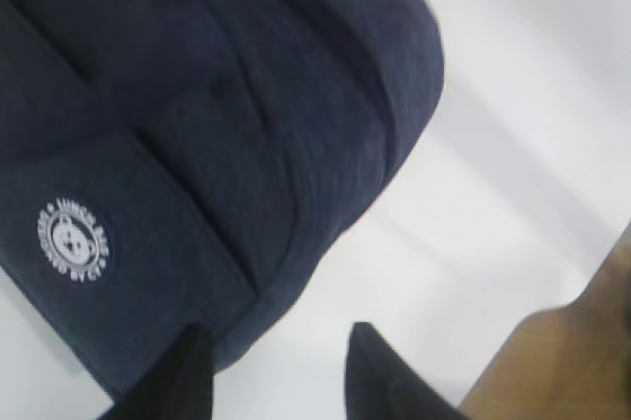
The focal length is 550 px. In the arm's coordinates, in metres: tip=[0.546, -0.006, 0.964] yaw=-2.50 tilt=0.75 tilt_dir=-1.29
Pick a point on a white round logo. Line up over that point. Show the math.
White round logo: at (73, 241)
Going straight down, the gripper lands at: (161, 393)
Error right in the picture ≈ -0.051 m
Error up in the picture ≈ 0.058 m
Picture right, in the arm's axes = (cos(yaw), sin(yaw)) = (cos(-2.50), sin(-2.50)) = (-0.801, -0.598)
Picture up, in the arm's axes = (-sin(yaw), cos(yaw)) = (0.598, -0.801)
Move = error right × picture right + error up × picture up = -0.051 × (-0.801, -0.598) + 0.058 × (0.598, -0.801) = (0.076, -0.016) m
New position = tip + move = (0.546, -0.006) + (0.076, -0.016) = (0.622, -0.022) m
Length of the move = √(0.076² + (-0.016)²) = 0.078 m
Lined up already (within 0.02 m)? 0.078 ≥ 0.02, so no
